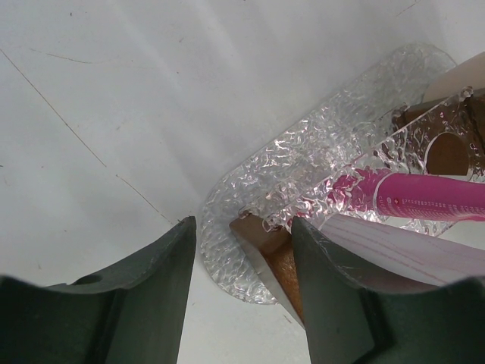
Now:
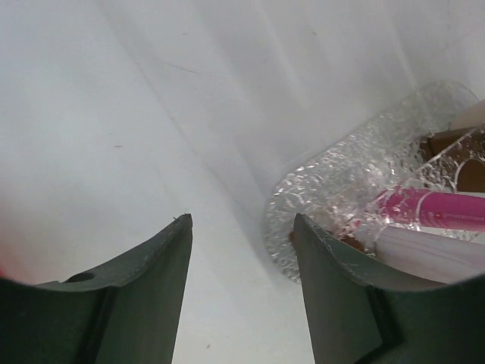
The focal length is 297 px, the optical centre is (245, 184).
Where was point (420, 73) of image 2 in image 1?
[385, 37]
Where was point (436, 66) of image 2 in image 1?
[403, 27]
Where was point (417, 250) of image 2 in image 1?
hidden
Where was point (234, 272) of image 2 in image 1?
hidden
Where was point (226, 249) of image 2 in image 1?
hidden
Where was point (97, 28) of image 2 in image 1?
out of view
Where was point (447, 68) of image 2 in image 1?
[417, 29]
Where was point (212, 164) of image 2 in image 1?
[133, 168]
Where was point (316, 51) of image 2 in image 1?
[253, 21]
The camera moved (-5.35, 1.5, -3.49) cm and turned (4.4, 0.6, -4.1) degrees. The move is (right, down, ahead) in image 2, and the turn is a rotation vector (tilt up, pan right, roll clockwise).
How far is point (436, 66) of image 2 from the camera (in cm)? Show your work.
In image 1: (403, 27)
Lens distortion: small
Corrected for the turn = (403, 27) rotated by (-4.4, -0.6, 4.1) degrees = (403, 67)
Parallax in x = 403 - 436 = -33 px
Pixels from centre = 403 - 245 = 158 px
Depth = (focal length * move right - pixels from centre * move ahead) / parallax = (297 * (-5.35) - 158 * (-3.49)) / (-33) = (-1588.95 - (-551.42)) / (-33) = -1037.53 / (-33) = 31.4 cm
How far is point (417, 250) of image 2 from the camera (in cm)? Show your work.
In image 1: hidden, so can't triangulate
Depth by eye ~ 17.3 cm
